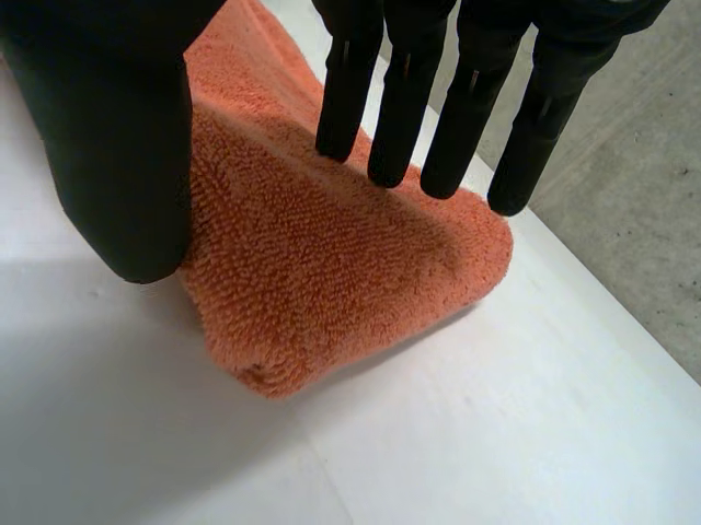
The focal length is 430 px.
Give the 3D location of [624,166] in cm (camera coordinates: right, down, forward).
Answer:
(34.8, -11.6, 53.5)

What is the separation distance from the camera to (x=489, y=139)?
640 millimetres

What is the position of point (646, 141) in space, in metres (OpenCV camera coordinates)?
(0.364, -0.143, 0.519)

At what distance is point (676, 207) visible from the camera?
505 millimetres

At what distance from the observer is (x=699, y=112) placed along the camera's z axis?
0.487m

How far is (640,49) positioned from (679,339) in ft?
1.158

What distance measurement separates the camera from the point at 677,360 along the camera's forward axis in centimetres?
51.2

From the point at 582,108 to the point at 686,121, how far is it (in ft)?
0.373

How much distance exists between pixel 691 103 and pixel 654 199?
0.370 feet

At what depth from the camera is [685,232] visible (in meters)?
0.501

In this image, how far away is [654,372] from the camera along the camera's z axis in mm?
436

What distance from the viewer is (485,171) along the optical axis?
615mm

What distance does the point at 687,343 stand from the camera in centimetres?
50.6

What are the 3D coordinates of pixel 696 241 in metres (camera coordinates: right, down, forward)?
(0.405, -0.021, 0.495)

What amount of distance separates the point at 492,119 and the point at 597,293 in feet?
0.948

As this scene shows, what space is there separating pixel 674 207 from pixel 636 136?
0.097 metres

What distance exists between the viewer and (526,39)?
60.0cm
